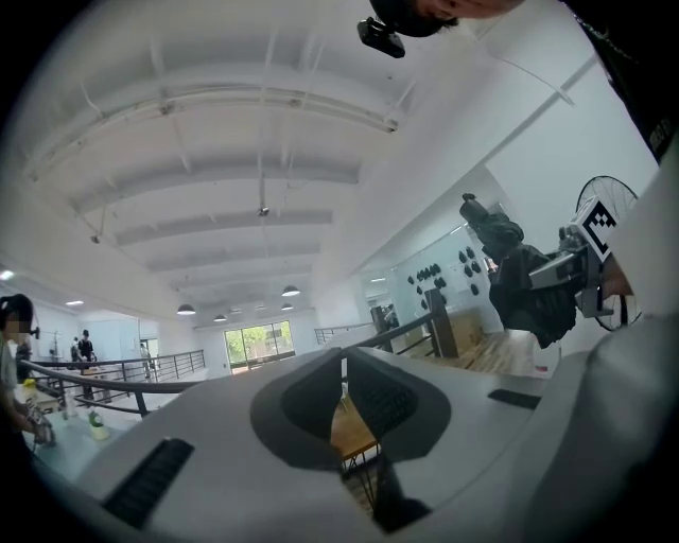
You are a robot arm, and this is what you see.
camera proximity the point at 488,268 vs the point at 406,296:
the point at 488,268
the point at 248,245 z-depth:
4.1 meters
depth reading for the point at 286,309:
6.7 meters
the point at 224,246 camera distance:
3.7 meters
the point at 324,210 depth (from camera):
3.6 meters
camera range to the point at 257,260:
4.6 meters
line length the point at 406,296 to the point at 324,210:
3.3 meters
